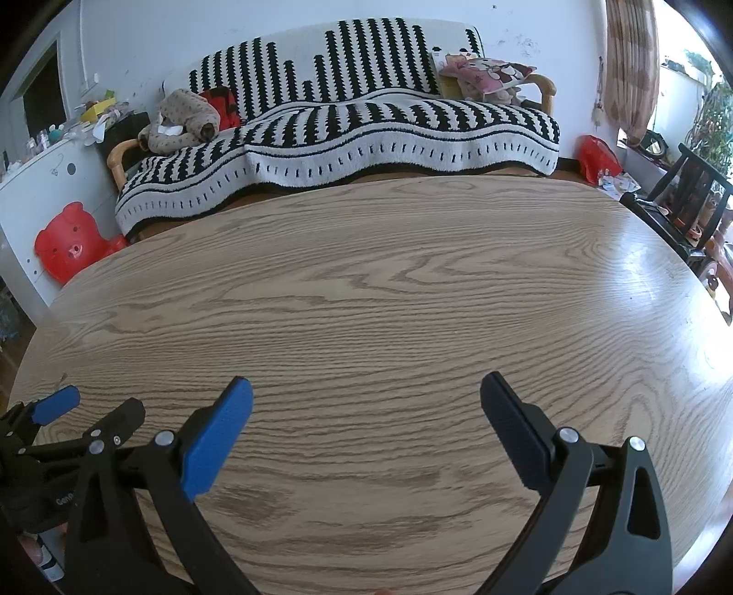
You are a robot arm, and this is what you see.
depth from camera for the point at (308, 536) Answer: Its depth is about 106 millimeters.
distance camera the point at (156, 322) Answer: About 226 millimeters.
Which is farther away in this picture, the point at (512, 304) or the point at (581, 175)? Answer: The point at (581, 175), by depth.
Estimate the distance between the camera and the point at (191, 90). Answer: The depth is 854 millimeters.
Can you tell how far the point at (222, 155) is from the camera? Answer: About 675 millimeters from the camera.
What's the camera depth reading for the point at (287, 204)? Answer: Roughly 355 millimeters.
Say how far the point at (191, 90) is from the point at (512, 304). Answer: I get 1536 millimeters.
